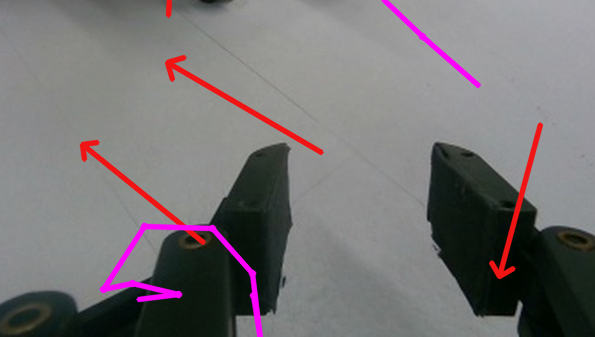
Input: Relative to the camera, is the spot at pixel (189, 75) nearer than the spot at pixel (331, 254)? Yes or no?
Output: No
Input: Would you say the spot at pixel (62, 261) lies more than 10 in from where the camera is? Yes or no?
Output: No
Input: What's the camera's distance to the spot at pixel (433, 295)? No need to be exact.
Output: ~5 in
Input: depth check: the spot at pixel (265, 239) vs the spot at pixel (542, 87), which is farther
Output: The spot at pixel (542, 87)
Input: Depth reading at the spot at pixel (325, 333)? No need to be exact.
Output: ~5 in
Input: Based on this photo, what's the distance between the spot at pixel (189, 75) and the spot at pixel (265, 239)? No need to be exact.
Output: ~6 in
